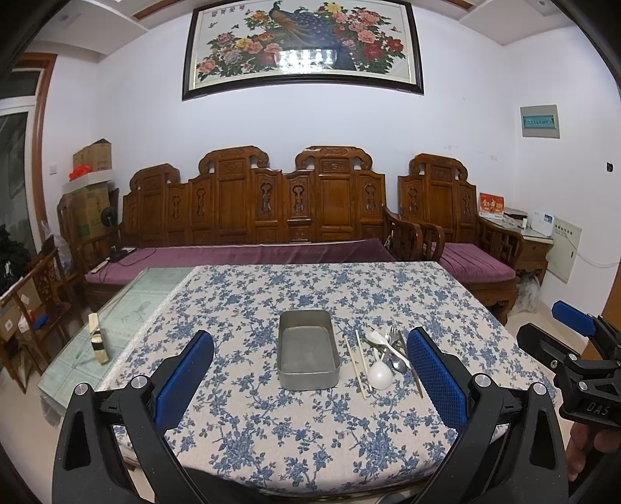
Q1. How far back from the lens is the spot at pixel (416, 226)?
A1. 1.05 m.

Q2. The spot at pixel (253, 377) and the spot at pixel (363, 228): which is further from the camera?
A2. The spot at pixel (363, 228), by depth.

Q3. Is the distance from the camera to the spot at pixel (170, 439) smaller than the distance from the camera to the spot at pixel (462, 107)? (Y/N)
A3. Y

